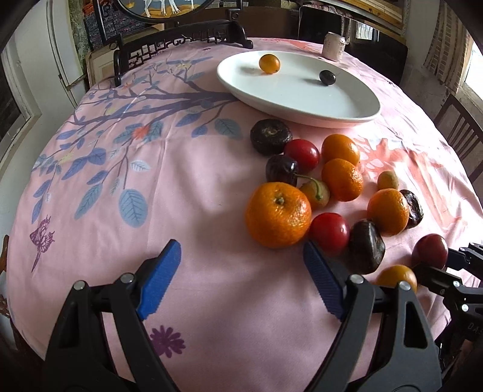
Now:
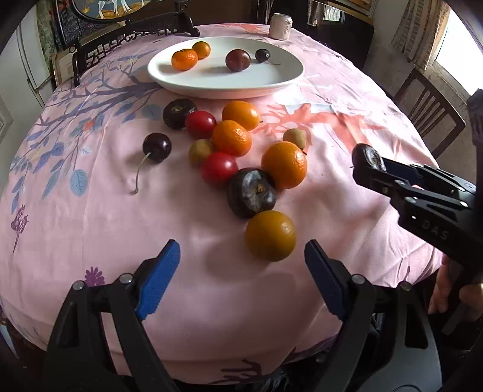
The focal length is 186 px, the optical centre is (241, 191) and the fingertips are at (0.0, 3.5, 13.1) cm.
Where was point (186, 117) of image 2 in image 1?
[286, 143]
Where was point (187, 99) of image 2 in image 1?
[279, 121]
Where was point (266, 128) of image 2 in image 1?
[359, 165]
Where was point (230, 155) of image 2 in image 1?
[344, 200]
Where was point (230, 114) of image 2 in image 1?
[335, 150]
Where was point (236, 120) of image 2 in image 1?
[348, 160]
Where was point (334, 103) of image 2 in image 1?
[402, 138]
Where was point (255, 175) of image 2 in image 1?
[371, 228]
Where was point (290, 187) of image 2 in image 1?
[392, 235]
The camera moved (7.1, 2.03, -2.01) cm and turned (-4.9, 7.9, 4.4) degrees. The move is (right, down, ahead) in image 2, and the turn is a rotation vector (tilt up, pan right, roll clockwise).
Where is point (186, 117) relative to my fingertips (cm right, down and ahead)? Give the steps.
Same point in image 1: (286, 143)
Lens distortion: too large to triangulate
Estimated depth ≈ 17.3 cm
Right of the camera ≈ -5.6 cm
Down from the camera ≈ -7.6 cm
Offset = (right, down, depth) - fingertips = (-5.6, -7.6, 17.3) - (0.0, 3.5, 13.1) = (-5.6, -11.1, 4.2) cm
Between the fingers? no
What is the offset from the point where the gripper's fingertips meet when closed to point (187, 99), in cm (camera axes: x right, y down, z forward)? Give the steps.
Same point in image 1: (279, 121)
Lens distortion: too large to triangulate
Estimated depth ≈ 19.0 cm
Right of the camera ≈ -6.3 cm
Down from the camera ≈ -10.6 cm
Offset = (right, down, depth) - fingertips = (-6.3, -10.6, 19.0) - (0.0, 3.5, 13.1) = (-6.3, -14.1, 5.9) cm
Between the fingers? no
